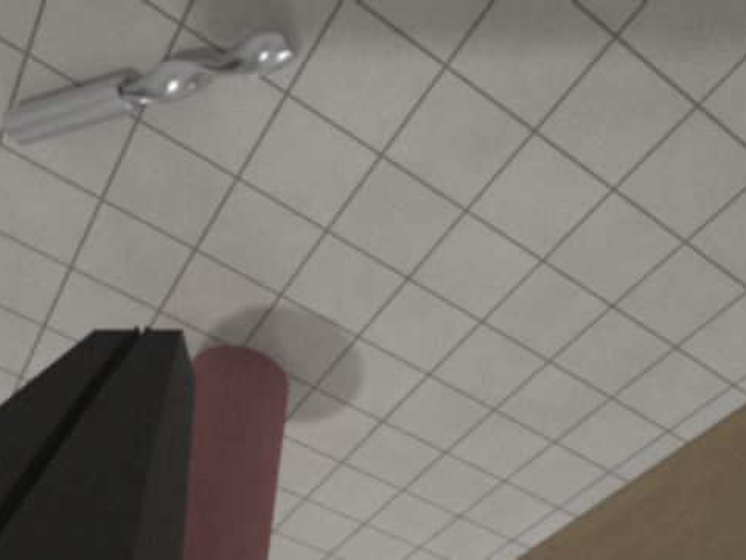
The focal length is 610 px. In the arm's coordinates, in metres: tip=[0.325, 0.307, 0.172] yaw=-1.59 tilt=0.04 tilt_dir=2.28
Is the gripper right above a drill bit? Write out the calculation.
Drill bit: pixel (149, 89)
Where the gripper would land: (291, 97)
Offset right in the picture ≈ -0.043 m
Offset up in the picture ≈ 0.006 m
Picture right, in the arm's axes = (cos(yaw), sin(yaw)) = (cos(-1.59), sin(-1.59)) = (-0.019, -1.000)
Picture up, in the arm's axes = (-sin(yaw), cos(yaw)) = (1.000, -0.019)
Move = offset right × picture right + offset up × picture up = -0.043 × (-0.019, -1.000) + 0.006 × (1.000, -0.019) = (0.007, 0.043) m
New position = tip + move = (0.325, 0.307) + (0.007, 0.043) = (0.332, 0.350) m
Length of the move = √(0.007² + 0.043²) = 0.044 m
Lined up (within 0.02 m)? 0.044 ≥ 0.02, so no
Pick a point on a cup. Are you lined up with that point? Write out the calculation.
Cup: pixel (235, 453)
Where the gripper would land: (291, 97)
Offset right in the picture ≈ -0.022 m
Offset up in the picture ≈ -0.109 m
Picture right, in the arm's axes = (cos(yaw), sin(yaw)) = (cos(-1.59), sin(-1.59)) = (-0.019, -1.000)
Picture up, in the arm's axes = (-sin(yaw), cos(yaw)) = (1.000, -0.019)
Move = offset right × picture right + offset up × picture up = -0.022 × (-0.019, -1.000) + (-0.109) × (1.000, -0.019) = (-0.109, 0.024) m
New position = tip + move = (0.325, 0.307) + (-0.109, 0.024) = (0.216, 0.331) m
Length of the move = √((-0.109)² + 0.024²) = 0.112 m
Lined up (within 0.02 m)? 0.112 ≥ 0.02, so no
